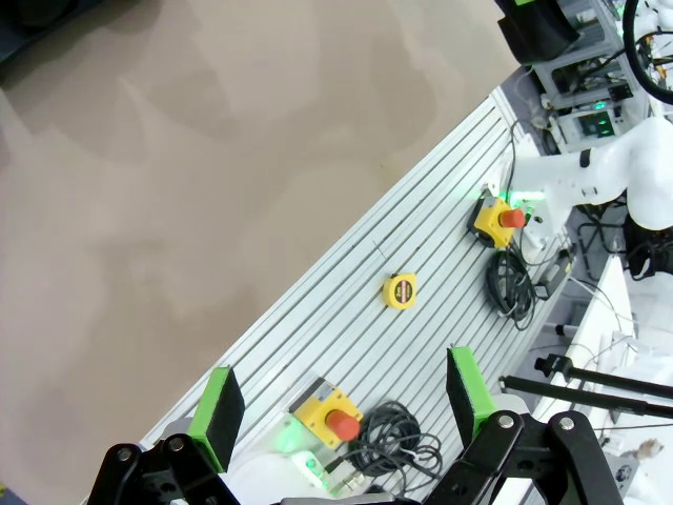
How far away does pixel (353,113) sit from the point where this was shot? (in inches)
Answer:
17.6 inches.
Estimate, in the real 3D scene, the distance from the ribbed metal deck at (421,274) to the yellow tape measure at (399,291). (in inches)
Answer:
3.2 inches.
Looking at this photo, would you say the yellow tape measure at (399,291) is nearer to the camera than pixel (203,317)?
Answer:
No.
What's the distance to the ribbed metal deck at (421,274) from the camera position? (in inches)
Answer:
27.0 inches.
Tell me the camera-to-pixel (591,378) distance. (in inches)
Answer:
29.4 inches.
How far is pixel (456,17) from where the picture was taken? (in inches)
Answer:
21.5 inches.
